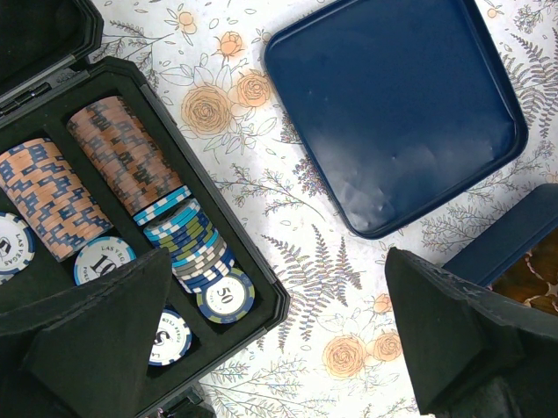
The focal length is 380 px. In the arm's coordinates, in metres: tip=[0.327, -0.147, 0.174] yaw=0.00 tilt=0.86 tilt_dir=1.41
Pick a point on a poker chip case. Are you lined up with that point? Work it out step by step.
Poker chip case: at (280, 304)
Where the gripper would land if lowered vertically: (248, 229)
Offset right in the picture ≈ 0.019 m
Offset up in the picture ≈ -0.049 m
Picture right, in the arm's axes = (cos(yaw), sin(yaw)) = (cos(0.00), sin(0.00)) = (1.000, 0.000)
Picture up, in the arm's axes = (-sin(yaw), cos(yaw)) = (0.000, 1.000)
Move = offset right × picture right + offset up × picture up = 0.019 × (1.000, 0.000) + (-0.049) × (0.000, 1.000) = (0.019, -0.049) m
New position = tip + move = (0.327, -0.147) + (0.019, -0.049) = (0.346, -0.196) m
Length of the move = √(0.019² + (-0.049)²) = 0.053 m
Lined up (within 0.02 m)? 0.053 ≥ 0.02, so no
